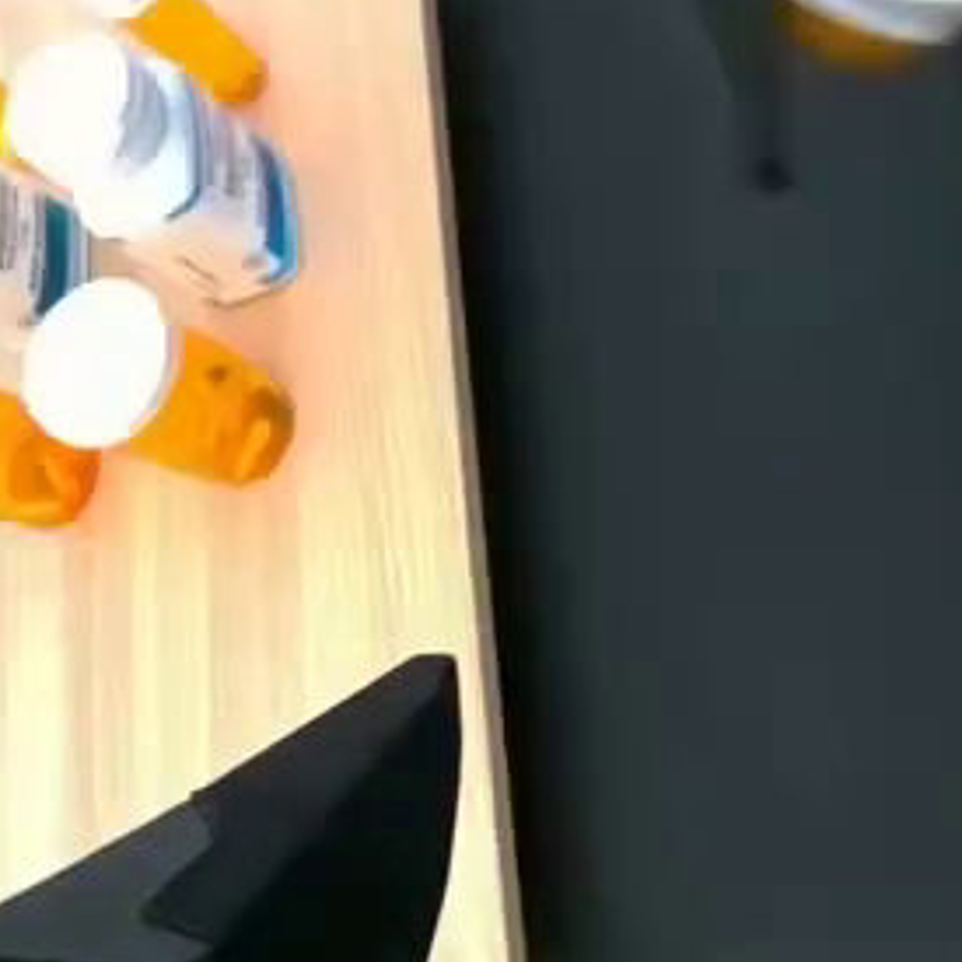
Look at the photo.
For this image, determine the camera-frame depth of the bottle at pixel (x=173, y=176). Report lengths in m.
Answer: 0.308 m
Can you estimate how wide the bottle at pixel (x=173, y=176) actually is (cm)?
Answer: 4.9 cm
